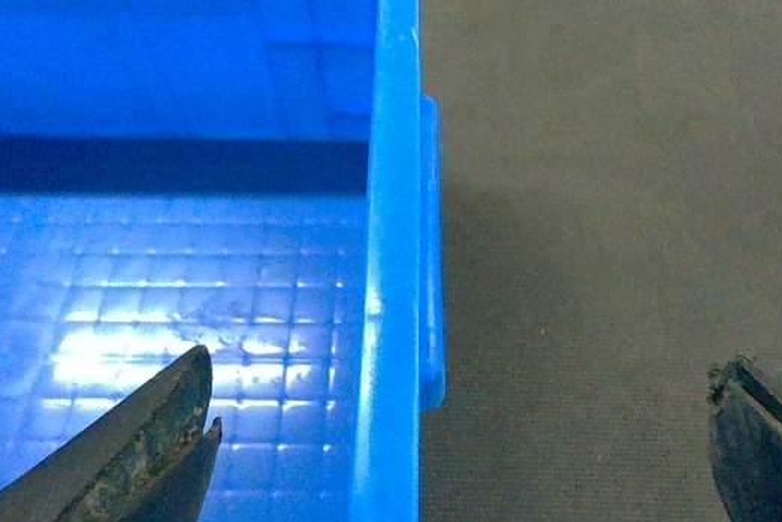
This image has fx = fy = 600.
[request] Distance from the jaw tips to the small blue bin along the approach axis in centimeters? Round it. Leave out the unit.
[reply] 27
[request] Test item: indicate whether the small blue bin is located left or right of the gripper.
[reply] left
